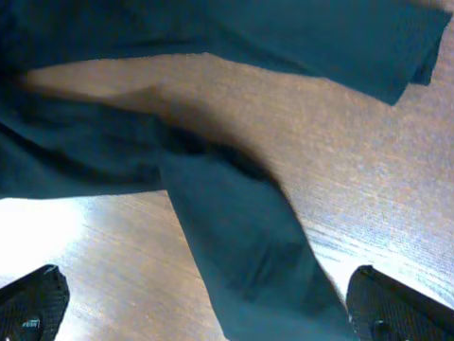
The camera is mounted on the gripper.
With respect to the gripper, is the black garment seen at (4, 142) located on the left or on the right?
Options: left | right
left
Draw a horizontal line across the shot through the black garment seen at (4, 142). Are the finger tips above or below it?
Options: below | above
below
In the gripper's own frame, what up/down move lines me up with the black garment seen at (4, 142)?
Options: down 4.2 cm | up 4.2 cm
down 4.2 cm
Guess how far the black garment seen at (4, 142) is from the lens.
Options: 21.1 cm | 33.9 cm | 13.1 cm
33.9 cm
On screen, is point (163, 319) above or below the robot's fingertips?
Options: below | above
below
